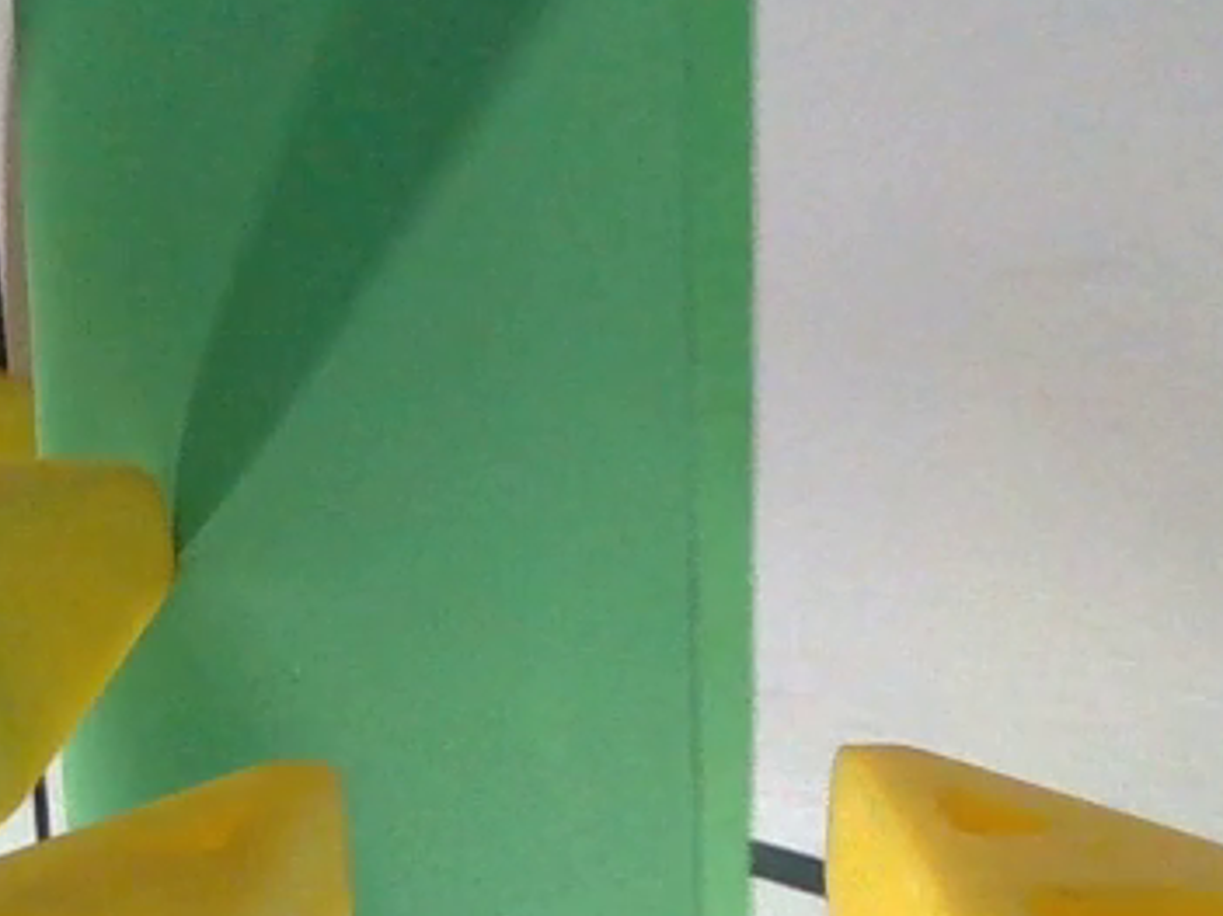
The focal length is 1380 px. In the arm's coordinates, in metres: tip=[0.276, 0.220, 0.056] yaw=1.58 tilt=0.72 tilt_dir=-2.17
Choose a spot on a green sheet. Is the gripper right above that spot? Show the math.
Green sheet: pixel (385, 19)
Where the gripper would land: (860, 651)
Offset right in the image ≈ -0.052 m
Offset up in the image ≈ 0.063 m
Image right, in the arm's axes = (cos(yaw), sin(yaw)) = (cos(1.58), sin(1.58)) = (-0.009, 1.000)
Image up, in the arm's axes = (-sin(yaw), cos(yaw)) = (-1.000, -0.009)
Move = offset right × image right + offset up × image up = -0.052 × (-0.009, 1.000) + 0.063 × (-1.000, -0.009) = (-0.063, -0.053) m
Goal = tip + move = (0.276, 0.220) + (-0.063, -0.053) = (0.213, 0.167) m
Length of the move = √((-0.063)² + (-0.053)²) = 0.082 m
Lined up (within 0.02 m)? 0.082 ≥ 0.02, so no
